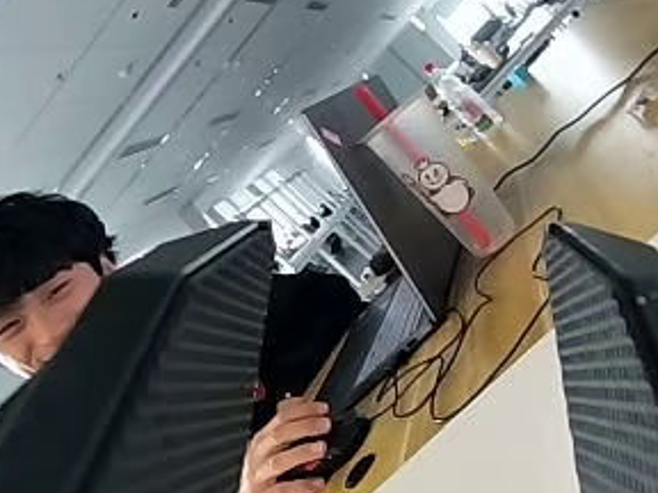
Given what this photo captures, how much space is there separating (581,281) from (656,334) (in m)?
0.02

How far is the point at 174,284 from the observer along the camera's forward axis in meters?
0.08

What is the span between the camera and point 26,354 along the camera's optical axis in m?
0.89

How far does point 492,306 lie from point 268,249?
50.7cm

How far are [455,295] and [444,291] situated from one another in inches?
0.97

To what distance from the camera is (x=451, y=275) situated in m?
0.70

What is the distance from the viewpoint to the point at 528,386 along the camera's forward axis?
0.40 metres

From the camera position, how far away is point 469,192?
2.146 ft

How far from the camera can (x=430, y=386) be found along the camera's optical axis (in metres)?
0.57

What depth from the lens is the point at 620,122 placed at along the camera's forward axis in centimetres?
66.4

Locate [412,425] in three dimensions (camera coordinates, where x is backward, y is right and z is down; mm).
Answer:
(-548, 66, 141)

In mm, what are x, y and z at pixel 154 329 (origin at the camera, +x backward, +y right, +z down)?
(-71, -17, 8)

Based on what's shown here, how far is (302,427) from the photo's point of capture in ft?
2.22

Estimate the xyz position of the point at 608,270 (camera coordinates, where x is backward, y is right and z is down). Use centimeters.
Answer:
(-7.3, 3.1, 0.3)

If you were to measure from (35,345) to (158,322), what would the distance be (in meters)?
0.88

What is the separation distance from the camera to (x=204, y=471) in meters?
0.08
